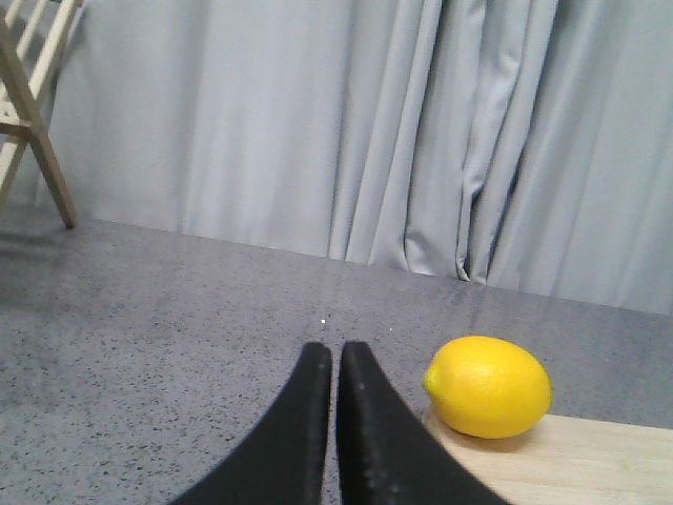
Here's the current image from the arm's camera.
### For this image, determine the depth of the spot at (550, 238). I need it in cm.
75.6

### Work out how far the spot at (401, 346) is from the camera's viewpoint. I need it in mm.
504

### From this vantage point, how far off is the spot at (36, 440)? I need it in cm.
29.7

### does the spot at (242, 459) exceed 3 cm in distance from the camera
yes

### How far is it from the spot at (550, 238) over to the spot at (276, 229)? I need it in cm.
39.7

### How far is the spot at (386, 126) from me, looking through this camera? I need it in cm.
66.3

